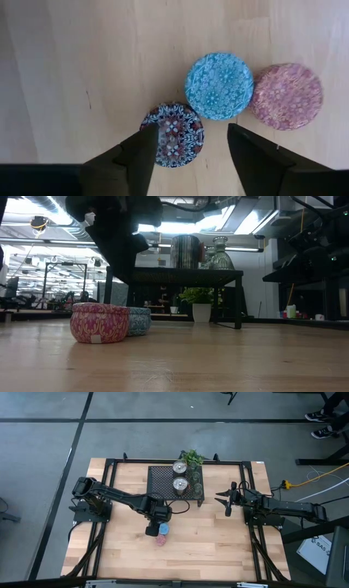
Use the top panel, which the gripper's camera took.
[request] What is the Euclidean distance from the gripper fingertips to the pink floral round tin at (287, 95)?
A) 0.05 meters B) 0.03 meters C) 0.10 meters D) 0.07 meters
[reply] C
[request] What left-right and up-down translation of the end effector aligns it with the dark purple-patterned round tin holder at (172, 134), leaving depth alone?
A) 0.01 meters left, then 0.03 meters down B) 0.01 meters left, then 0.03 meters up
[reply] A
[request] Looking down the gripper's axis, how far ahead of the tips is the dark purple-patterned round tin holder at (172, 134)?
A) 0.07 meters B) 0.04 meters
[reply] B
